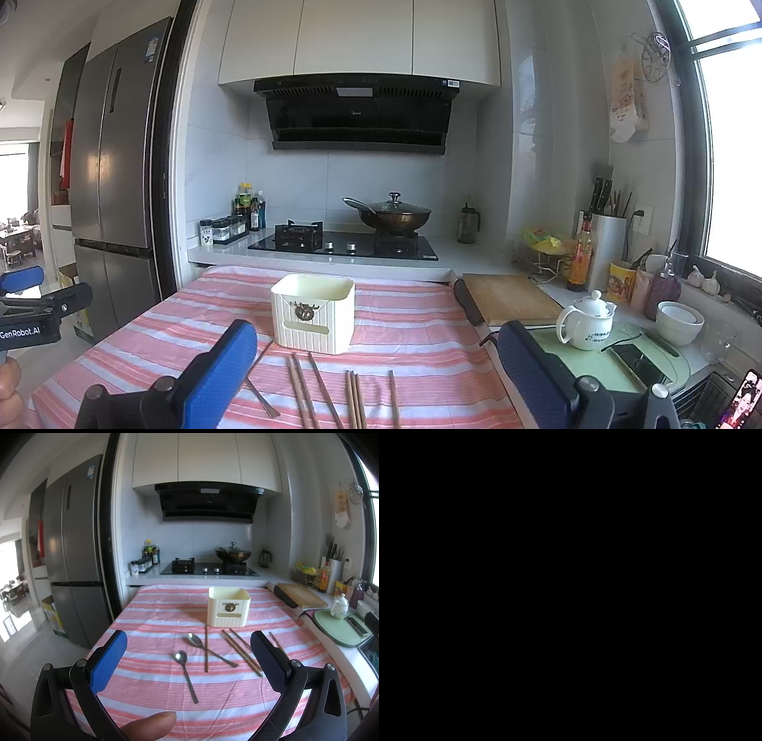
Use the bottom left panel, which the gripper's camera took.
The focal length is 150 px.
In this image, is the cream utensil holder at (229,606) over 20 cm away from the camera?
Yes.

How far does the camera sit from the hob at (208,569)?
Looks like 119.7 cm.

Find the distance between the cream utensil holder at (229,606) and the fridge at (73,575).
That's roughly 122.7 cm.

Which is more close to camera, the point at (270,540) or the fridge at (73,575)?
The fridge at (73,575) is in front.

